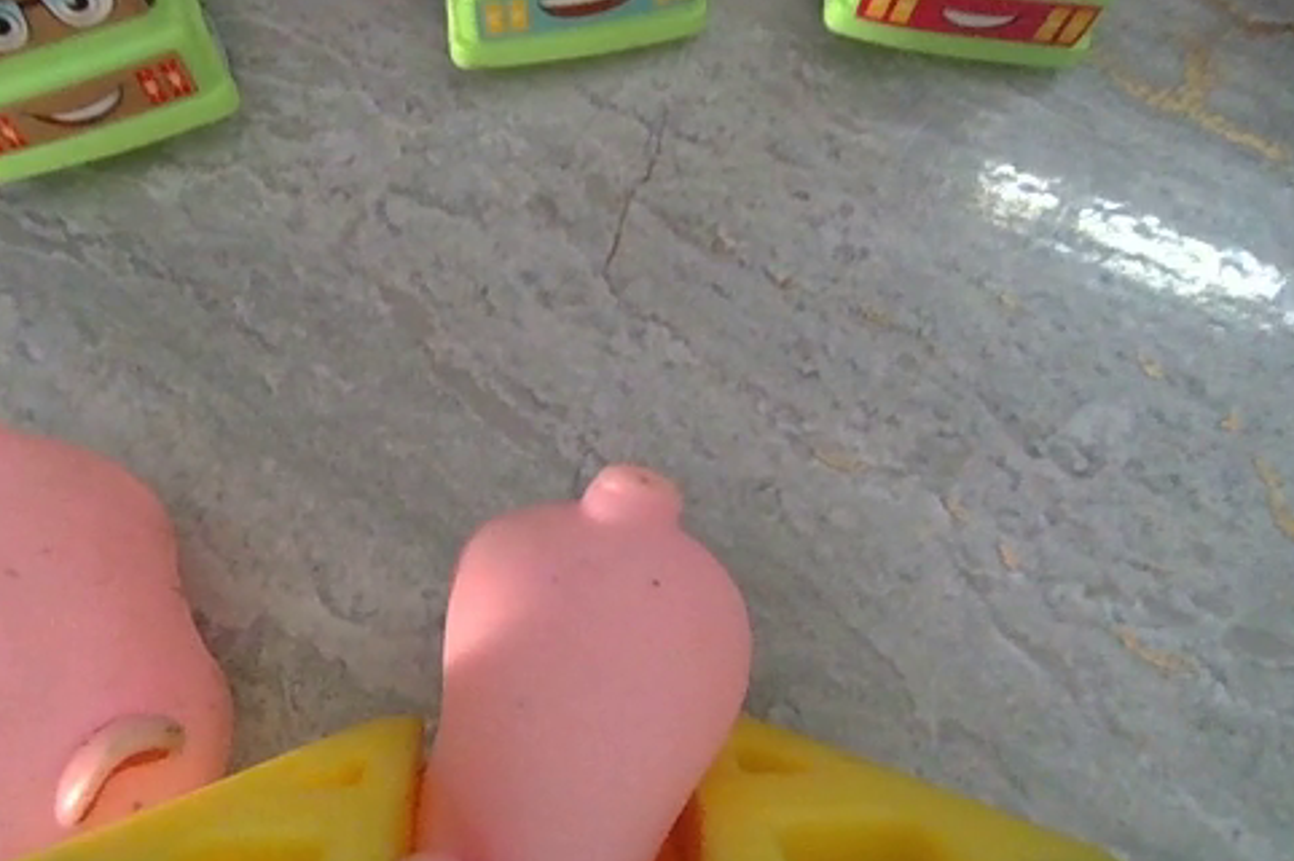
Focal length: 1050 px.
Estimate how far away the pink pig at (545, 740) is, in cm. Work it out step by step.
True size ≈ 2.0 cm
Edge pixels: (438, 721), (708, 769)
Size in the image = √((708 − 438)² + (769 − 721)²) = 274 px
Distance = focal length × true size / size in the image = 1050 × 2.0 / 274 = 7.7 cm
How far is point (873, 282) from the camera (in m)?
0.115
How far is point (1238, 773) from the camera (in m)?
0.100
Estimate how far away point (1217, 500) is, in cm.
10.7
